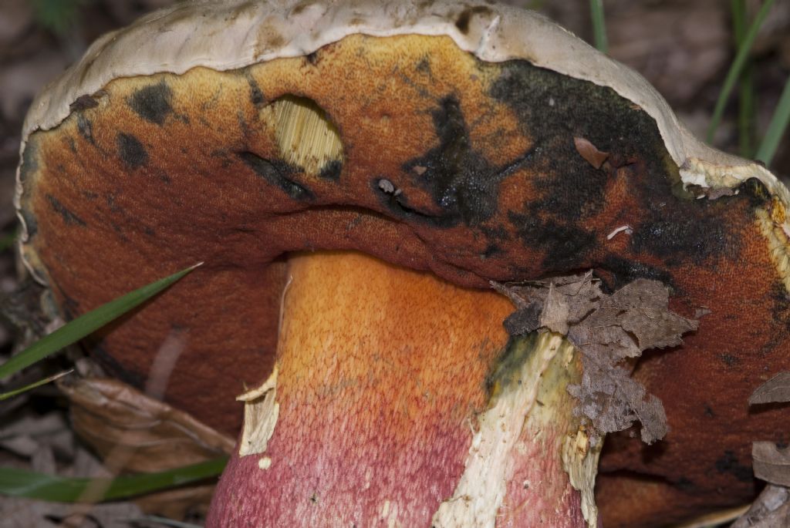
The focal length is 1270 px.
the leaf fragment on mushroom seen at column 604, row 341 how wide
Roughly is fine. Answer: Probably around 3 centimeters.
